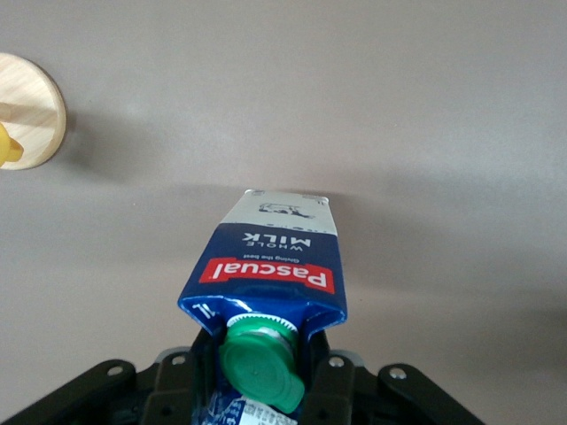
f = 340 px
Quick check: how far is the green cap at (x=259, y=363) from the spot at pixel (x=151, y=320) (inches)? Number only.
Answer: 14.5
